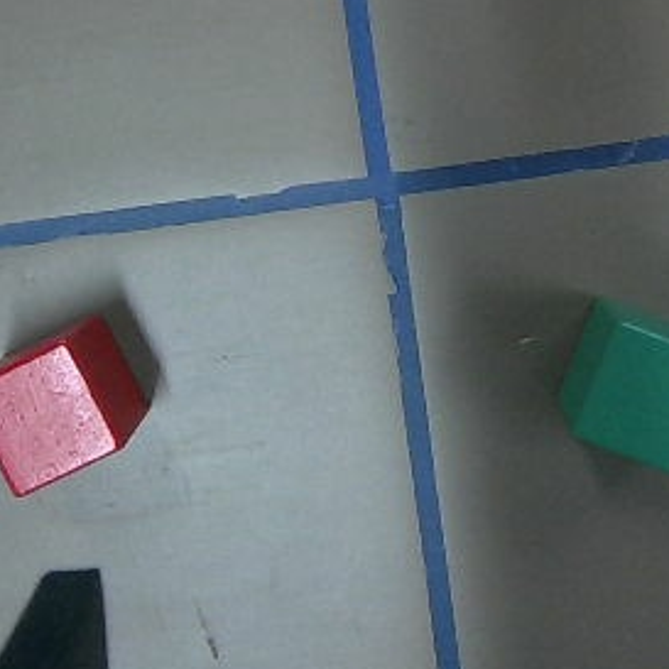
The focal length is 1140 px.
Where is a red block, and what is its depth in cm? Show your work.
Position in the image: (62, 403)
Opposite edges: (30, 349), (87, 463)
Apparent size = sqrt((87 - 30)**2 + (463 - 349)**2) = 127 px
Physical size ~ 5.0 cm
Depth = focal length * physical size / apparent size = 1140 * 5.0 / 127 = 44.9 cm
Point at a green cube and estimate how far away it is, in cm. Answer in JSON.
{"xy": [645, 390], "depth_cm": 43.6}
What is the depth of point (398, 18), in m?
0.476
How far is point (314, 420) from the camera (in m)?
0.495
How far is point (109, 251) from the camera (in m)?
0.490
